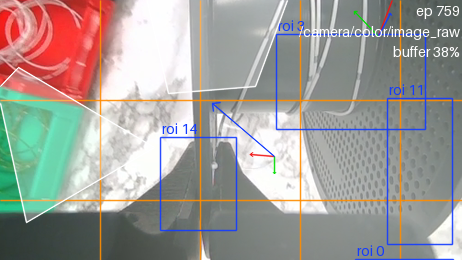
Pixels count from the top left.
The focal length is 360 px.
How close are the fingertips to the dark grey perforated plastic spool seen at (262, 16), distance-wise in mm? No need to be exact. Around 57 millimeters, I'd say.
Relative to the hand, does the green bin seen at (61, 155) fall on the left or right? My answer: left.
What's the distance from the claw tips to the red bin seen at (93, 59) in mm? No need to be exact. 289 millimeters from the fingertips.
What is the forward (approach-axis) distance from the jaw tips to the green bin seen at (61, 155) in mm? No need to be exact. Estimated 125 millimeters.
